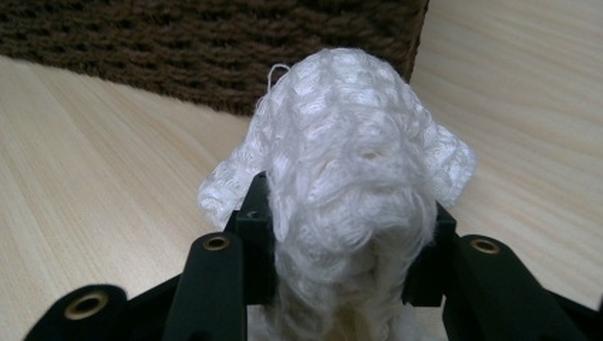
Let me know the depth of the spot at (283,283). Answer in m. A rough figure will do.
about 0.07 m
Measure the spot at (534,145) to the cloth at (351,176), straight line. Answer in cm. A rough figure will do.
about 14 cm
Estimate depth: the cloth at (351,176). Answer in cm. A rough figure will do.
about 6 cm
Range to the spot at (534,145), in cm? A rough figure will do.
about 15 cm
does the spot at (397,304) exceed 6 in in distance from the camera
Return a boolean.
false
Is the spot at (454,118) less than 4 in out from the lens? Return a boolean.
false
